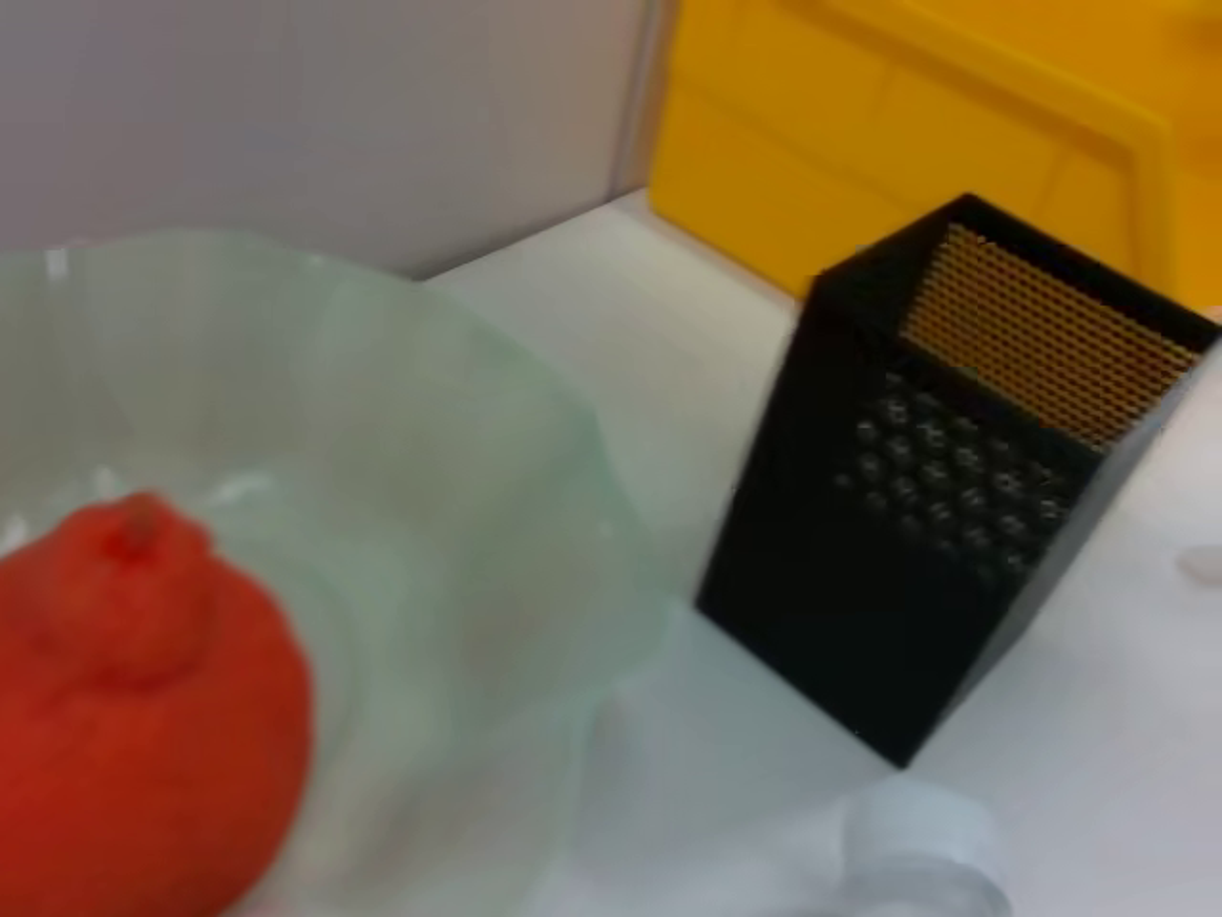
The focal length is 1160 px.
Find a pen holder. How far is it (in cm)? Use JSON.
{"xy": [955, 480], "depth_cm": 24.6}
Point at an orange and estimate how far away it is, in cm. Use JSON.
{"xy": [134, 709], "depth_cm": 20.2}
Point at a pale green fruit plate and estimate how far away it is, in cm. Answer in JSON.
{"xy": [480, 497], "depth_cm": 30.3}
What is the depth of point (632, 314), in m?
0.421
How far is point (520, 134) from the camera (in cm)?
41.6
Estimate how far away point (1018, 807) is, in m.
0.292
